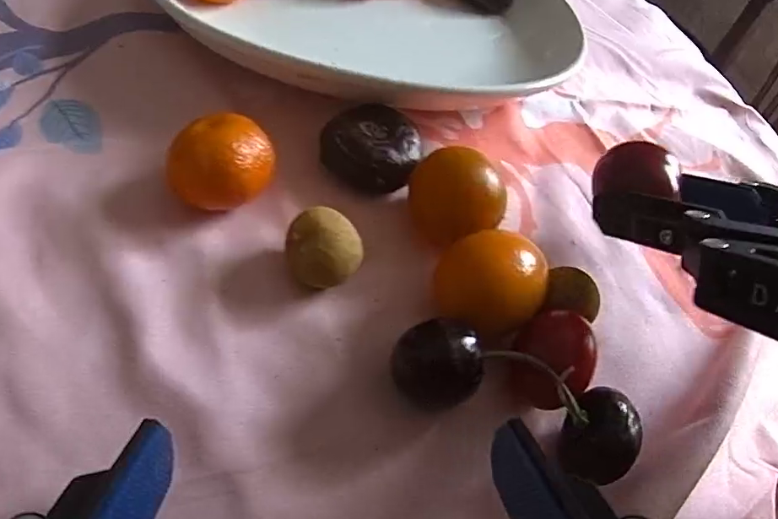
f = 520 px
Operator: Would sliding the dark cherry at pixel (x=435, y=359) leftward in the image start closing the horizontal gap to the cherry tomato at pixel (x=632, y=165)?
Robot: No
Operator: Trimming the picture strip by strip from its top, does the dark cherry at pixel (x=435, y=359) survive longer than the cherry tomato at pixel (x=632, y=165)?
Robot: Yes
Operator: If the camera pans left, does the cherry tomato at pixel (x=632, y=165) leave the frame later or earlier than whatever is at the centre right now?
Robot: Earlier
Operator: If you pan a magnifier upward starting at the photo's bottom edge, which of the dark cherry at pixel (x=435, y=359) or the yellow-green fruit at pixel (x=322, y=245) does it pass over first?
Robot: The dark cherry
